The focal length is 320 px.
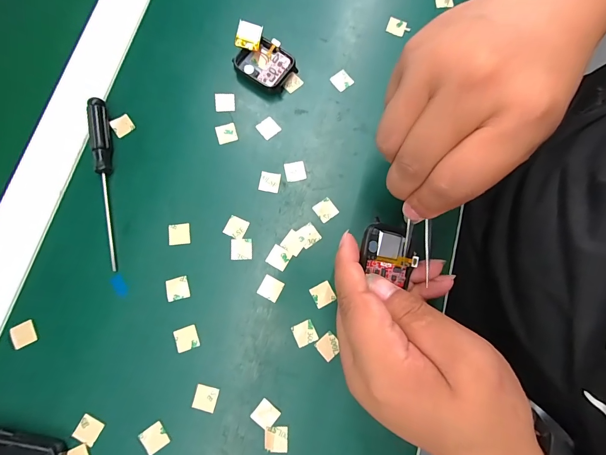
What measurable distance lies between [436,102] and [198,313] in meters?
0.199

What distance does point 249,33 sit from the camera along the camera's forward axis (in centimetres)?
25.7

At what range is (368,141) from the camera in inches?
10.25

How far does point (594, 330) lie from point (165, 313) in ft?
0.917

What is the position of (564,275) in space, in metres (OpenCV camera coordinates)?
(0.178, 0.033, 0.219)

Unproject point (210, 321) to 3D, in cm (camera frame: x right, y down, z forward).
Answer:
(-6.7, 6.7, 23.0)

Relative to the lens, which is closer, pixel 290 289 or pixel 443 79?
pixel 443 79

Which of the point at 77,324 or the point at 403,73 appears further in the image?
the point at 77,324

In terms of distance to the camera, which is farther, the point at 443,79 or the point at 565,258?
the point at 565,258

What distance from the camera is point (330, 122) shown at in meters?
0.262

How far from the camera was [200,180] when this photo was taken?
0.249 metres

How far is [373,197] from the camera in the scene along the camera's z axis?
25.0 centimetres

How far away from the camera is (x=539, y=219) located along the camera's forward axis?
239mm

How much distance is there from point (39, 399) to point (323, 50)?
1.100 feet

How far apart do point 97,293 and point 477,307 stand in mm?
310

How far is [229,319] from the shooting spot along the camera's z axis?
0.231 m

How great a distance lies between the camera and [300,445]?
21.6 cm

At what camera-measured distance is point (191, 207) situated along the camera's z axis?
0.244 metres

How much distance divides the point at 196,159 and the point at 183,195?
0.031m

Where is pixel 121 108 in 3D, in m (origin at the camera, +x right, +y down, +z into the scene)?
(-0.146, -0.096, 0.259)

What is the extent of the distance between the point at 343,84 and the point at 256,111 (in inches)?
3.00
